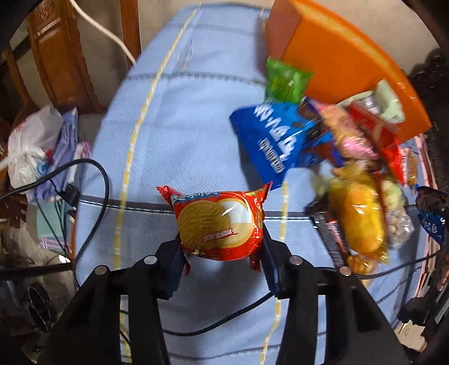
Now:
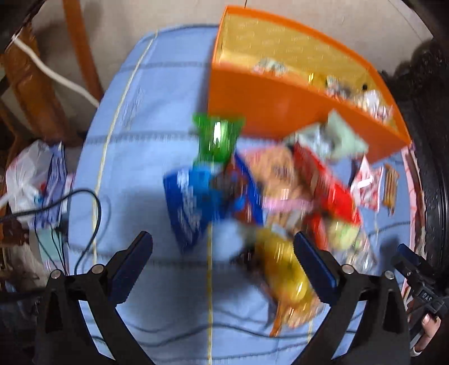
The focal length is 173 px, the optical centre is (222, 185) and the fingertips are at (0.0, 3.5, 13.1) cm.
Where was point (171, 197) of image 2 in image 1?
[247, 130]
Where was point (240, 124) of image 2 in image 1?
[310, 75]
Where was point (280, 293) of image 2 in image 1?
[357, 244]
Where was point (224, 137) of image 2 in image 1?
[297, 82]
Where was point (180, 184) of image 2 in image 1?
[260, 116]
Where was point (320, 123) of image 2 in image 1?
[371, 90]
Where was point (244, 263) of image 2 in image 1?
[319, 215]
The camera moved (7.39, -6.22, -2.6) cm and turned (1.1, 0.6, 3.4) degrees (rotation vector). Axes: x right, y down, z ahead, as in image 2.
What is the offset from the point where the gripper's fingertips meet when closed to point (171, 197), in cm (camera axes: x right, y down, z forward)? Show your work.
Match in image 1: (247, 130)
Lens distortion: small
With the camera's turn undone = (247, 130) rotated by (-1.1, -0.6, -3.4) degrees = (242, 132)
Parallax in x = 242 - 171 = 71 px
Pixels from centre = 242 - 222 = 20 px
Depth = (focal length * move right - pixels from centre * move ahead) / parallax = (173 * 7.39 - 20 * (-2.6)) / 71 = (1278.47 - (-52)) / 71 = 1330.47 / 71 = 18.7 cm
Right of the camera: about -5.7 cm
Down from the camera: about 1.3 cm
From the fingertips = (right, down, depth) - fingertips = (-5.7, 1.3, 18.7) - (0.0, 3.5, 13.1) = (-5.7, -2.2, 5.6) cm
Would the fingertips close on that exact spot? no
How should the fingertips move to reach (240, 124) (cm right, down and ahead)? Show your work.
Match in image 1: (310, 75)
Lens distortion: too large to triangulate
Depth: about 18.8 cm
Right of the camera: about 2.1 cm
Down from the camera: about -6.9 cm
From the fingertips = (right, down, depth) - fingertips = (2.1, -6.9, 18.8) - (0.0, 3.5, 13.1) = (2.1, -10.4, 5.7) cm
Would the fingertips close on that exact spot? no
